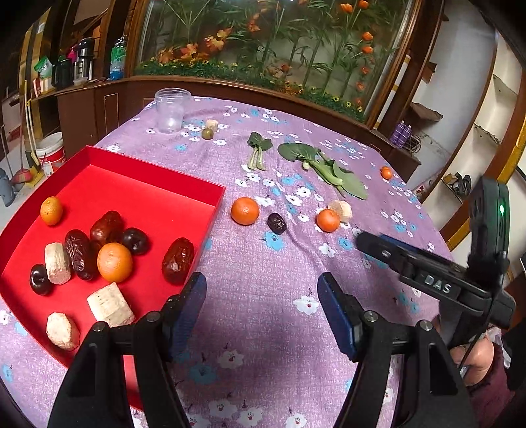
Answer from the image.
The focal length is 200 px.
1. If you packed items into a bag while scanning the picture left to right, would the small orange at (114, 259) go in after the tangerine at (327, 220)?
no
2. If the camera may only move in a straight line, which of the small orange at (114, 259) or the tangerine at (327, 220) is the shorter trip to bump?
the small orange
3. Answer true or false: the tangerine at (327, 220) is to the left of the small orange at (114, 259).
false
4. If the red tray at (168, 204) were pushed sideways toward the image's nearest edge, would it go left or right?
left
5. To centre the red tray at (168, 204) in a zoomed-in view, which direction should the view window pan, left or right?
left
